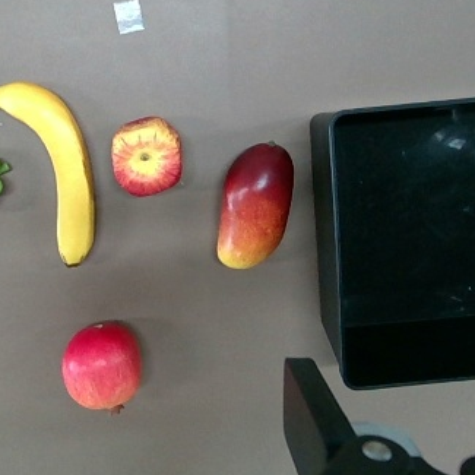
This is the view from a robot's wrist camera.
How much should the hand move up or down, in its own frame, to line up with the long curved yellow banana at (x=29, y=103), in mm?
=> up 83
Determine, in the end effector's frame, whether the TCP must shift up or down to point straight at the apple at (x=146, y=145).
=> up
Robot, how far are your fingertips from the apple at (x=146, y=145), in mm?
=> 337
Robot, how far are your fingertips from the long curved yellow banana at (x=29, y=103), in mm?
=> 388
